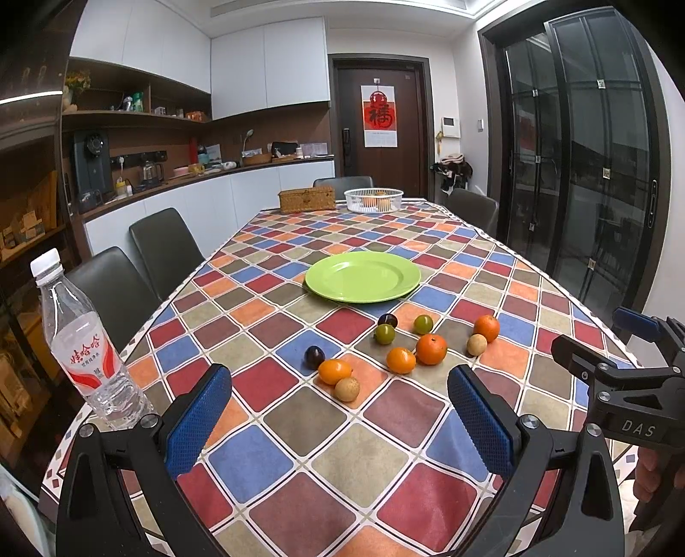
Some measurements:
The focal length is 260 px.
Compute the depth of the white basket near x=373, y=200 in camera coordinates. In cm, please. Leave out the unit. 100.4
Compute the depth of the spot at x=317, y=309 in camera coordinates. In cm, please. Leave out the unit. 43.8
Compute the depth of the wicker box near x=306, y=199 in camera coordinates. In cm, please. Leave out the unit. 113.6
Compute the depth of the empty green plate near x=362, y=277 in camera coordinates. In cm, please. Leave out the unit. 52.4
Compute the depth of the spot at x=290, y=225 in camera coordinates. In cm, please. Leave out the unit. 95.4
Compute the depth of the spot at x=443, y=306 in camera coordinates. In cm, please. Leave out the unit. 42.1
